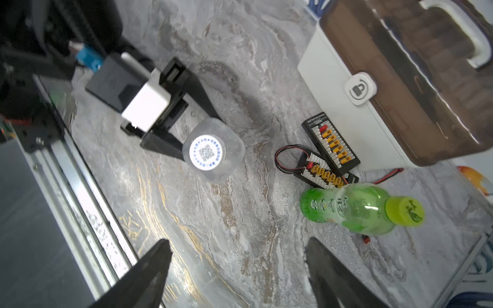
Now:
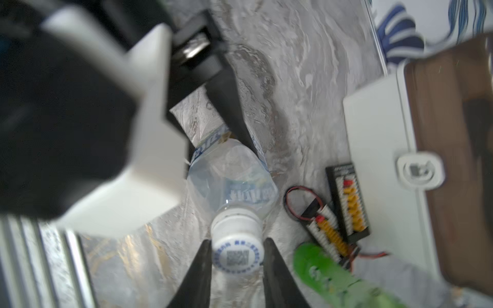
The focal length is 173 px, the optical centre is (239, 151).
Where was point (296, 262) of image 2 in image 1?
[302, 206]
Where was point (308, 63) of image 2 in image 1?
[259, 53]
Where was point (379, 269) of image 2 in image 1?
hidden
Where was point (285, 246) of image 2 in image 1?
[290, 199]
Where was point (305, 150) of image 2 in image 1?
[280, 118]
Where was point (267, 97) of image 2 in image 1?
[235, 91]
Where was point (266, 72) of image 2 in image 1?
[228, 74]
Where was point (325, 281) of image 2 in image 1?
[321, 203]
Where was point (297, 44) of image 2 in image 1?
[245, 44]
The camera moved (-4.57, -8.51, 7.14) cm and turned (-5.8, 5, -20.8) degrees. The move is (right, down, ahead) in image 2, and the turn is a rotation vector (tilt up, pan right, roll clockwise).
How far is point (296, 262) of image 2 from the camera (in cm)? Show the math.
In image 1: (302, 206)
Lens distortion: small, but non-square pixels can throw off triangulation
Depth ≈ 32.7 cm
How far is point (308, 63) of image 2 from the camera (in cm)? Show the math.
In image 1: (259, 53)
Lens distortion: small, but non-square pixels can throw off triangulation
Depth ≈ 38.8 cm
